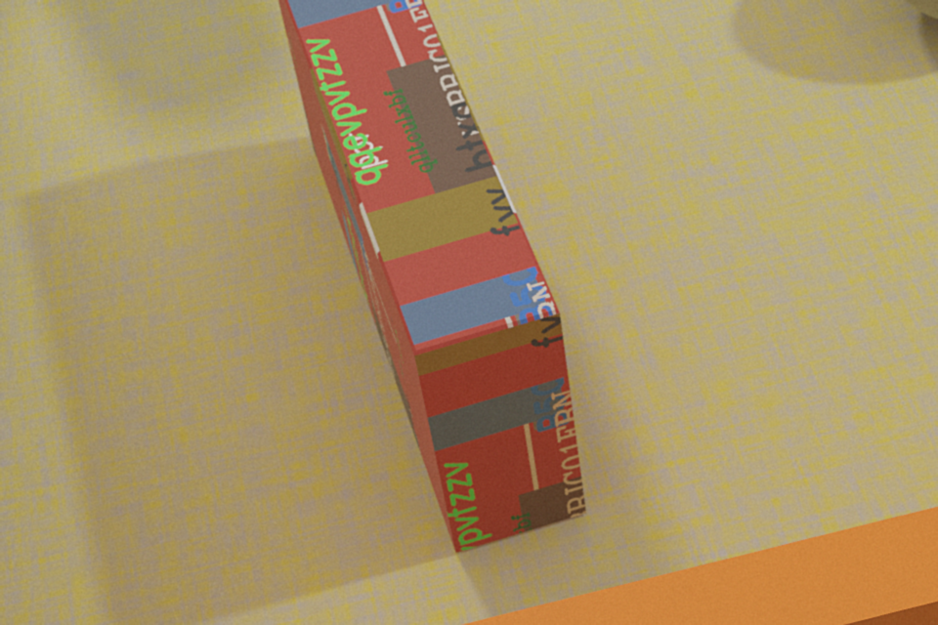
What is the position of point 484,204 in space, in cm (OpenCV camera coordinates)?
(0.4, -2.8, 56.2)

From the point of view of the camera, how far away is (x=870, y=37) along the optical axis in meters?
0.711

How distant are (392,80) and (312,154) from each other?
11.2cm

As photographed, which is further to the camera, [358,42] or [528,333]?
[358,42]

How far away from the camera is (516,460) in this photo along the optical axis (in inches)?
22.47

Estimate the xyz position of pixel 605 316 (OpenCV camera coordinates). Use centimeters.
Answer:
(4.0, 0.1, 64.4)

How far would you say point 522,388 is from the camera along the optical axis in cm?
55.1

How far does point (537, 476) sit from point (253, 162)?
18.1 centimetres

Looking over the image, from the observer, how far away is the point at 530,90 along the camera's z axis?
0.714m

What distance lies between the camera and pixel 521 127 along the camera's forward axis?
0.702 meters

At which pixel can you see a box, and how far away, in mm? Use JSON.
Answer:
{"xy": [441, 266], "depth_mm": 549}

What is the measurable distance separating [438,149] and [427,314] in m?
0.059

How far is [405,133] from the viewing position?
0.584m

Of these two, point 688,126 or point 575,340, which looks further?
point 688,126

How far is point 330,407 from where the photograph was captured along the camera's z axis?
0.633 metres

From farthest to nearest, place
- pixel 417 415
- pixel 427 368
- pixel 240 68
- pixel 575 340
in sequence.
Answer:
1. pixel 240 68
2. pixel 575 340
3. pixel 417 415
4. pixel 427 368

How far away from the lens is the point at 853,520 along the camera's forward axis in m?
0.584

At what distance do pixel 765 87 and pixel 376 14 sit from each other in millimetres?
148
